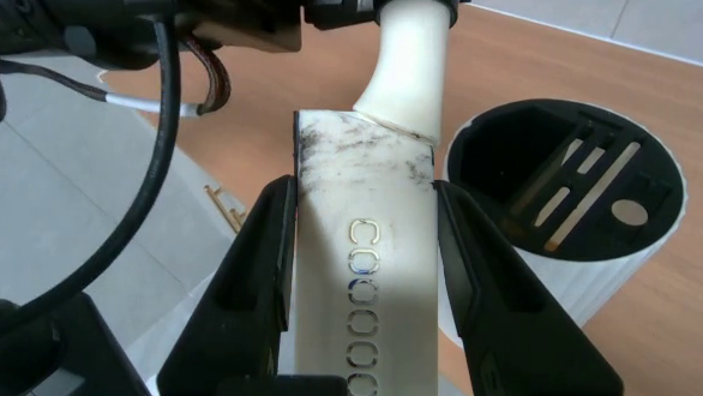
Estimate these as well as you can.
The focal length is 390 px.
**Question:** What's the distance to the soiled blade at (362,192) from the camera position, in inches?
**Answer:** I'd estimate 5 inches.

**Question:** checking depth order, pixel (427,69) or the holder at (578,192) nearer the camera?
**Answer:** Pixel (427,69) is the nearer one.

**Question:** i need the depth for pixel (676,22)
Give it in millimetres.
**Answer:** It's about 565 millimetres away.

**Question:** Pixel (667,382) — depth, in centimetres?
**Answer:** It's 35 centimetres away.

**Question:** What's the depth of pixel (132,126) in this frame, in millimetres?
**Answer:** Depth: 995 millimetres.

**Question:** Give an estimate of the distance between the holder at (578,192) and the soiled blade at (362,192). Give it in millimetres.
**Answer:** Around 197 millimetres, point to point.

